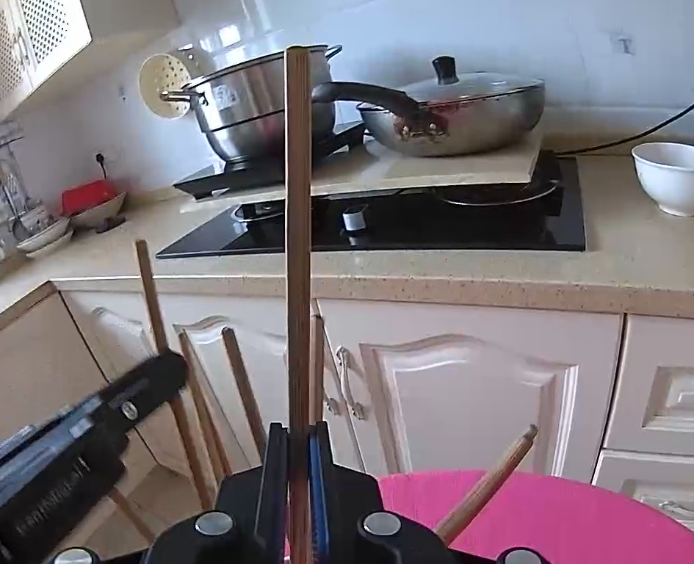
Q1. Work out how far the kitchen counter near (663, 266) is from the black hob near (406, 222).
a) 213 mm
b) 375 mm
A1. b

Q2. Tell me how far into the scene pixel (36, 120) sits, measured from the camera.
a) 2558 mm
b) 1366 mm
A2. b

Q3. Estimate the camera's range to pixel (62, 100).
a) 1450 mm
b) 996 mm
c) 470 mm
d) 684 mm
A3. a

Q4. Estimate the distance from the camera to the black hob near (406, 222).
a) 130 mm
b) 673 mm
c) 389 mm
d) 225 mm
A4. b

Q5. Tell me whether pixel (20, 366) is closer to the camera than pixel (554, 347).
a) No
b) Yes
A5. a

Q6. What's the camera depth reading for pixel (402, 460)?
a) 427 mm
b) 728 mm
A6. b

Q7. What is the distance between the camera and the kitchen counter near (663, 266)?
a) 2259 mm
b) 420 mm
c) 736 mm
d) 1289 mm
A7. b

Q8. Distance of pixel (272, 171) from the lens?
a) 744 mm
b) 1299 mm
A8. a

